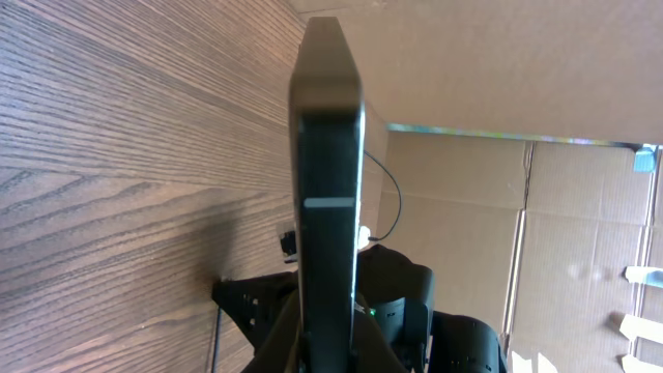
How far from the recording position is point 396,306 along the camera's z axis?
0.25 metres

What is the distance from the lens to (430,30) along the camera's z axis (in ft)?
1.61

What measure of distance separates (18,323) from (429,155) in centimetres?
108.1

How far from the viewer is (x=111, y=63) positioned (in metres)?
0.23

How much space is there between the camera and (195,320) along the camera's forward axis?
1.136 ft

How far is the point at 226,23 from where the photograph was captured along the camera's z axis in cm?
33.9

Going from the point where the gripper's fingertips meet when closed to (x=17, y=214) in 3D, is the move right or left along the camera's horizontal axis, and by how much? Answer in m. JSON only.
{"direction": "left", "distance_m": 0.181}

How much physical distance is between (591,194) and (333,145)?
1179 mm

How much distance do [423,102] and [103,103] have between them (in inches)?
28.54

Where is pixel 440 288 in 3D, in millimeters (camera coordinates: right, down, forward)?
(352, 330, 1094)

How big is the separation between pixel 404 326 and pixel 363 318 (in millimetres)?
213

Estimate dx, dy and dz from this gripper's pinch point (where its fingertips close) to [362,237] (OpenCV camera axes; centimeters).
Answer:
(6.7, 7.9, 66.0)

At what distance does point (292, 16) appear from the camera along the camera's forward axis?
46.1 centimetres

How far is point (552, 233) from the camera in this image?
3.252ft

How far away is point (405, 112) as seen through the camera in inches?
36.82

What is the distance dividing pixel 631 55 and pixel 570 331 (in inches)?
32.18

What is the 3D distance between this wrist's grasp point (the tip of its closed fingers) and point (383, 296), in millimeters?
162

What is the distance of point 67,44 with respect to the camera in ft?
0.68

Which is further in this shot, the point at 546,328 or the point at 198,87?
the point at 546,328

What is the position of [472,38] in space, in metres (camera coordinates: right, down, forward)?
(0.209, -0.221, 0.498)

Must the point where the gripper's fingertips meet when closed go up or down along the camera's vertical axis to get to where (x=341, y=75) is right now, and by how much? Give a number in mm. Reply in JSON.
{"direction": "up", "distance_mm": 51}

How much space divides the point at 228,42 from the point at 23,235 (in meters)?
0.24

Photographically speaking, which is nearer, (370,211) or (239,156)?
(239,156)

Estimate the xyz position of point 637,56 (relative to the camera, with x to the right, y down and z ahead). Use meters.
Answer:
(0.443, -0.190, 0.485)

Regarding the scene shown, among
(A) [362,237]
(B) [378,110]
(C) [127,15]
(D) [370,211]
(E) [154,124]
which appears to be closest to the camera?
(C) [127,15]

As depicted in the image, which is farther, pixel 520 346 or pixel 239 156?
pixel 520 346

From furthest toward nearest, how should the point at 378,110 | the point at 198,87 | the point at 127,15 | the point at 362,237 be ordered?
the point at 378,110 > the point at 362,237 > the point at 198,87 > the point at 127,15
